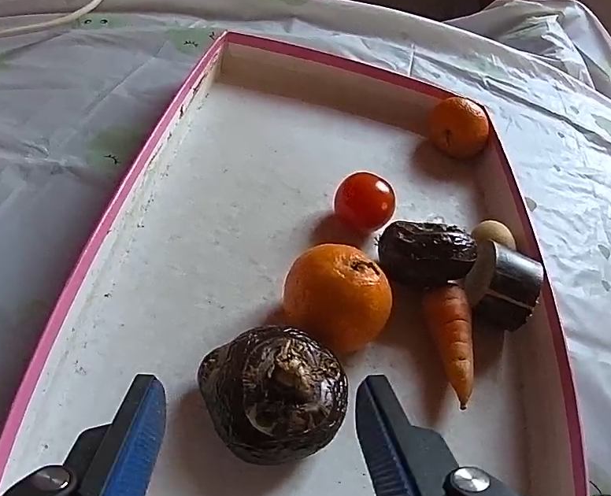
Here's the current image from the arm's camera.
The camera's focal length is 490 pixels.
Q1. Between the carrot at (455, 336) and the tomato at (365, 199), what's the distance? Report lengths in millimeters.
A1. 75 mm

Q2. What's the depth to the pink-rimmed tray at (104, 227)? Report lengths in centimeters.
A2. 17 cm

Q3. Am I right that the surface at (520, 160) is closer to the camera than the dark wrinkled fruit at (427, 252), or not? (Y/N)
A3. N

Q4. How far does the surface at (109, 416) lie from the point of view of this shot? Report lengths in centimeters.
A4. 15 cm

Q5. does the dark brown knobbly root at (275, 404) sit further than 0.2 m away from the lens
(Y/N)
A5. N

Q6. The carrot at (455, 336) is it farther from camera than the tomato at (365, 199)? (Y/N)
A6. N

